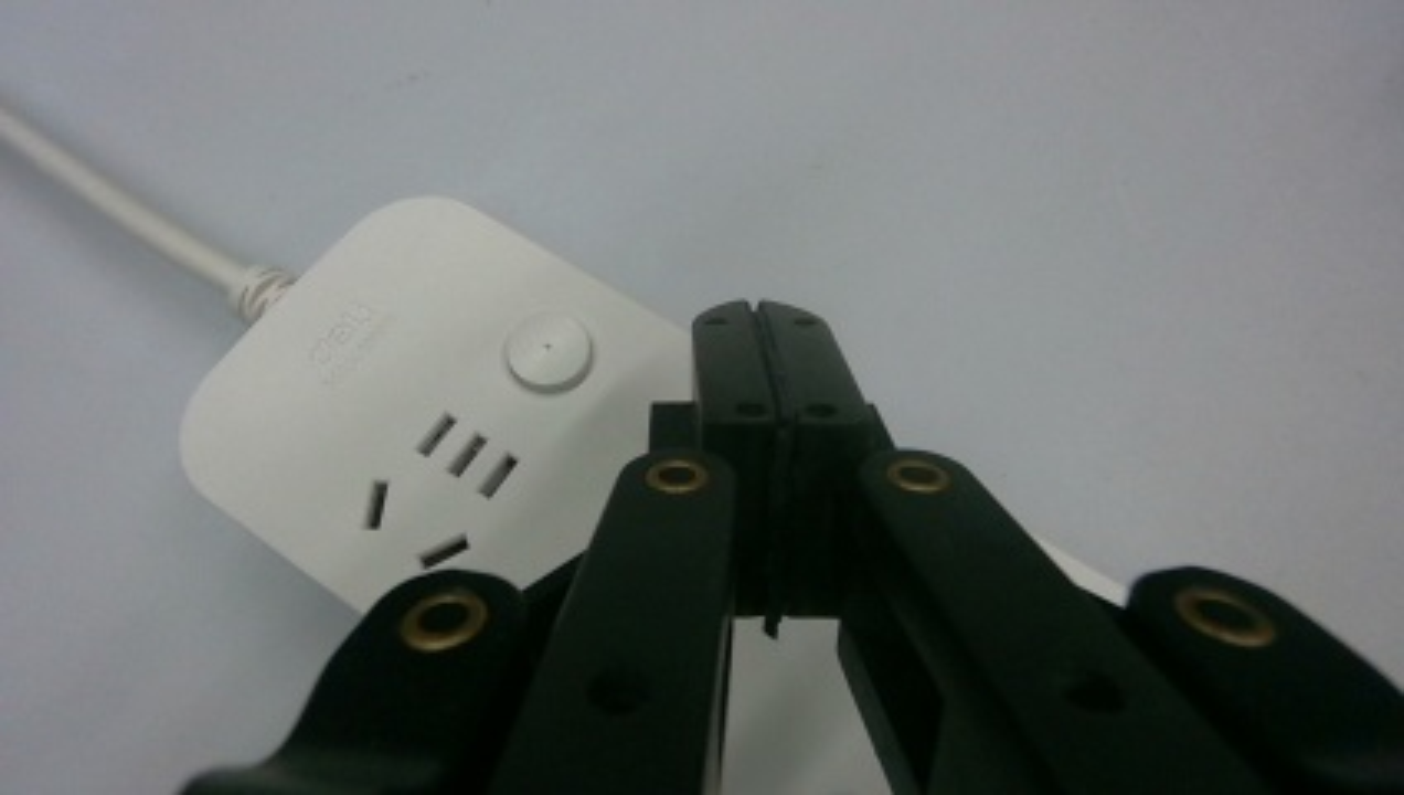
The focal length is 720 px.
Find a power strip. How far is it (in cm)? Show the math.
Position in the image: (415, 422)
Edge pixels: (315, 579), (539, 251)
Apparent span = √((539 - 315)² + (579 - 251)²) = 397 px
Physical span ≈ 6.7 cm
Depth = focal length · physical span / apparent span = 720 · 6.7 / 397 = 12.2 cm
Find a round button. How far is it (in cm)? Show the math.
Position in the image: (548, 342)
Edge pixels: (504, 354), (591, 354)
Apparent span = 591 - 504 = 87 px
Physical span ≈ 1.5 cm
Depth = focal length · physical span / apparent span = 720 · 1.5 / 87 = 12.4 cm
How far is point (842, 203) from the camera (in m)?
0.18
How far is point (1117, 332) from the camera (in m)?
0.17
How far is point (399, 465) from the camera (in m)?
0.12
